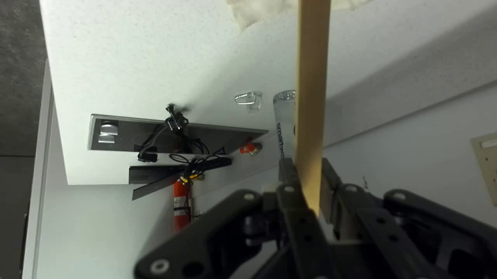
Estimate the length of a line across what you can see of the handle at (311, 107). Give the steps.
Physical span: about 1.4 cm
Endpoints: (295, 107), (325, 108)
Span in the image = sqrt((325 - 295)^2 + (108 - 107)^2) = 30 px
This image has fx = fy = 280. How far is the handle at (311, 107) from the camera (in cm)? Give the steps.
Depth = focal length * physical span / span in the image = 280 * 1.4 / 30 = 13.1 cm
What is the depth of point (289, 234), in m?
0.090
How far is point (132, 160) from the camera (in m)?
1.147
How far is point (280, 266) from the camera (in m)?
0.086
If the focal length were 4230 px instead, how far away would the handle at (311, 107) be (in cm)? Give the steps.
Depth = focal length * physical span / span in the image = 4230 * 1.4 / 30 = 197.4 cm
